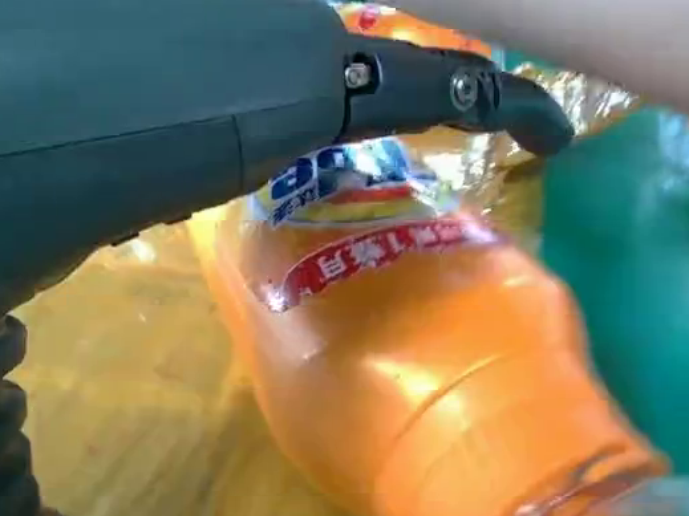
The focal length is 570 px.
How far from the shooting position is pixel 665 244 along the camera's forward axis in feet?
0.693

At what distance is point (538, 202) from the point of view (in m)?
0.250

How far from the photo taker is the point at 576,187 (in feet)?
0.840

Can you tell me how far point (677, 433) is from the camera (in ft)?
0.455

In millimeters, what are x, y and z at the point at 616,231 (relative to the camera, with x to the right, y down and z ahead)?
(112, -11, 223)

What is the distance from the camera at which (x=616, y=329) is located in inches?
6.91

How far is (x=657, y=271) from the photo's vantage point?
0.198m

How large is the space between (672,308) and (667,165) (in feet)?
0.362

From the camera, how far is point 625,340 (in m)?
0.171

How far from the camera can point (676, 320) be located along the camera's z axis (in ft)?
0.576

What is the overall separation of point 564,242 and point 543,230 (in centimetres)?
1.2

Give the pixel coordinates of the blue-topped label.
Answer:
[369, 251]

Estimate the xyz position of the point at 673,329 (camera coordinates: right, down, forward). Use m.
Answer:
(0.106, 0.023, 0.172)
